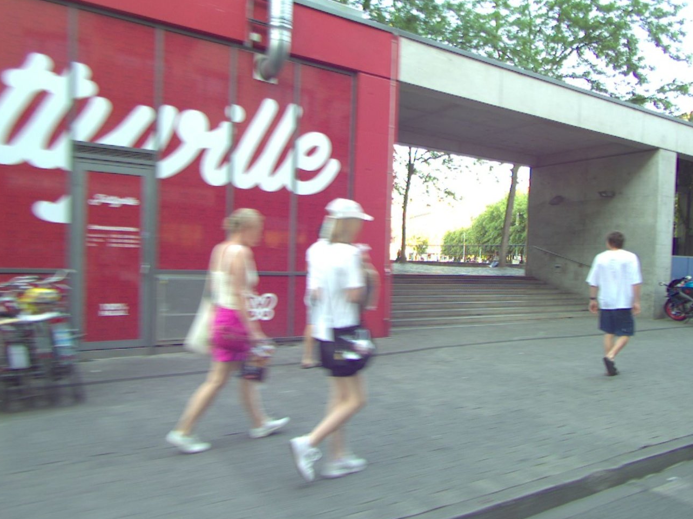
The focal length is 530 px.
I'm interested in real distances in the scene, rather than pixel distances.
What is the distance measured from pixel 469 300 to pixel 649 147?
243 inches

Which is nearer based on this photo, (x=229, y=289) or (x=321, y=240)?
(x=321, y=240)

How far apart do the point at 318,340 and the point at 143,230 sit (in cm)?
463

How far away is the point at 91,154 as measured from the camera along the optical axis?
6.62 meters

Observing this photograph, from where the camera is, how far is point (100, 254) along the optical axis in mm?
6724

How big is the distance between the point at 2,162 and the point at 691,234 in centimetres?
2377

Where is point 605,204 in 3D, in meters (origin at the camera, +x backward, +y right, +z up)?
(-14.73, 7.07, 1.43)

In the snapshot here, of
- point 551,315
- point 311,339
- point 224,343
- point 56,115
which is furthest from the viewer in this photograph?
point 551,315

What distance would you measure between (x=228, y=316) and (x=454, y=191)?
101 feet

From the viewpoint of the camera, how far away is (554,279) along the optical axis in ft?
52.5

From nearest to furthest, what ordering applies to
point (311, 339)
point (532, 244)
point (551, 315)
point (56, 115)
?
point (311, 339)
point (56, 115)
point (551, 315)
point (532, 244)

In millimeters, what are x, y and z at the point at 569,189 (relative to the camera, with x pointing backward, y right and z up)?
(-15656, 6463, 1959)

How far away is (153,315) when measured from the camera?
23.2 feet

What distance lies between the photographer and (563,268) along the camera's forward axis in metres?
15.8

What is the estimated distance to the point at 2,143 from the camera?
610 centimetres

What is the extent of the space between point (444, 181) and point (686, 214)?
13846 millimetres

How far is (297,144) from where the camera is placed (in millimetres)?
8245

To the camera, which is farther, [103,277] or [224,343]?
[103,277]

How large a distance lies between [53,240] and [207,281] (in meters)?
3.75

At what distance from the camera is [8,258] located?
20.2 ft

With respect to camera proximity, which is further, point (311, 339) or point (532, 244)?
point (532, 244)

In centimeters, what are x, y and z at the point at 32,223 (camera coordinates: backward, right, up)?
(-629, -376, 41)

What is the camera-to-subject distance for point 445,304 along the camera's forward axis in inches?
474
